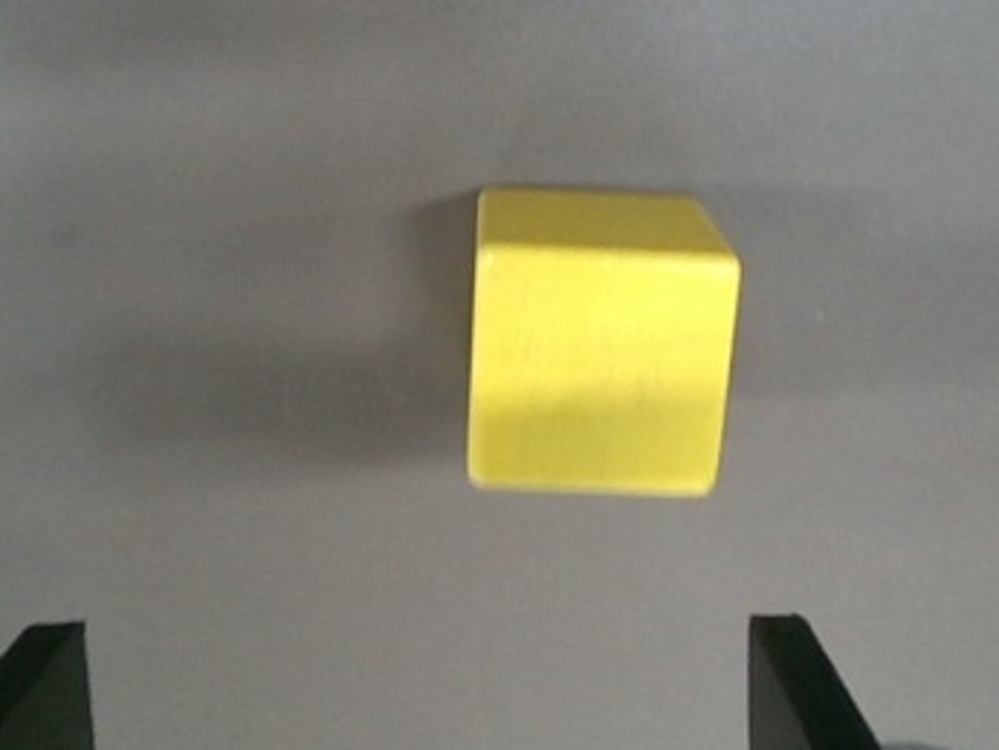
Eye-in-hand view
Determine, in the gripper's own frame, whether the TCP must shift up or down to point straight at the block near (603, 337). up
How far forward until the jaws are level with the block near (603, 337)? about 5.3 centimeters
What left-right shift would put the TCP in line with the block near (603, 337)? right: 3.2 centimeters
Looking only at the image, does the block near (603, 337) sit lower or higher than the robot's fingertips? higher
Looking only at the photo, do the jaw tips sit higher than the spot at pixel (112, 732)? yes
